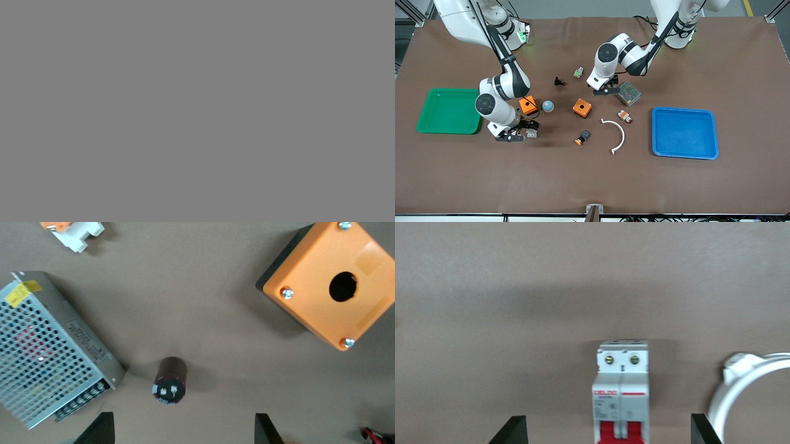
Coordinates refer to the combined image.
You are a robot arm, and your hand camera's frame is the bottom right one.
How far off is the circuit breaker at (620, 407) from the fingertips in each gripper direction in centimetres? right: 0.7, up: 0.1, forward: 1.5
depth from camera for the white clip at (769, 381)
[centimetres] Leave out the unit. 23.2
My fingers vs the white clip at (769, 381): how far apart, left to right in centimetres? right: 13.0
